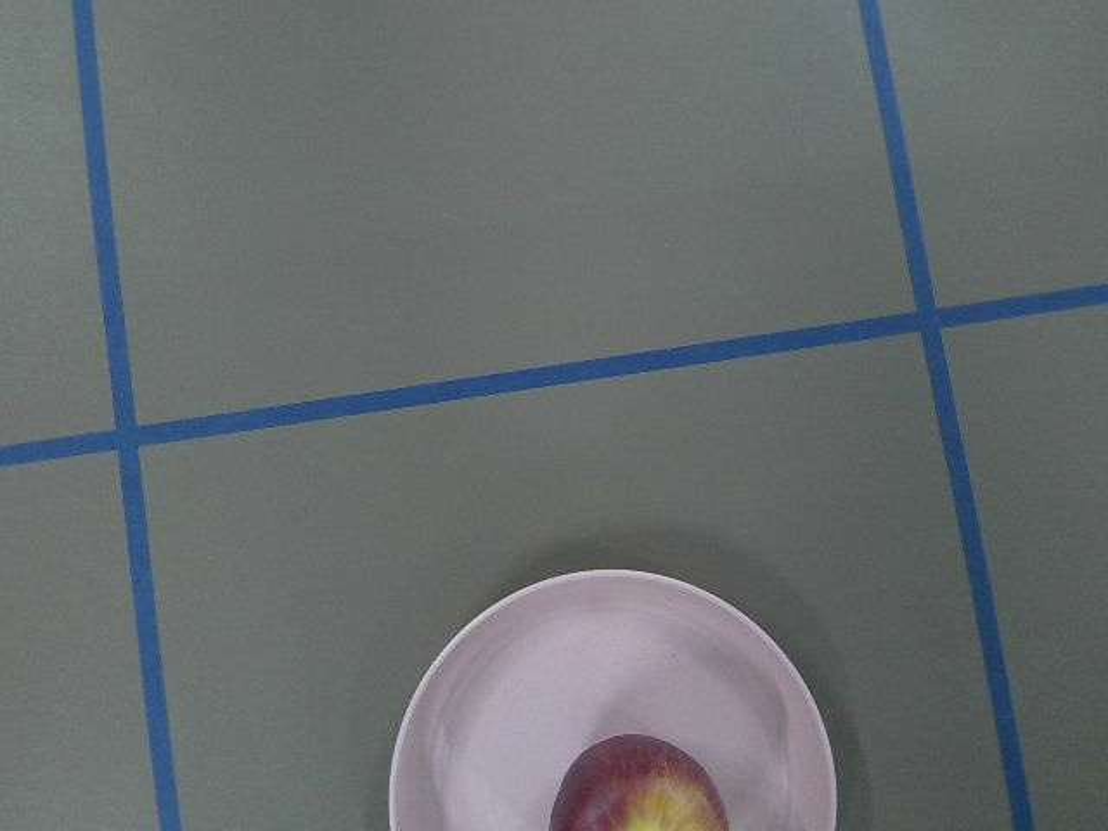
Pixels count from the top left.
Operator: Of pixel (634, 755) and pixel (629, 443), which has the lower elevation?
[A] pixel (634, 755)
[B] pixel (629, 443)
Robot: [B]
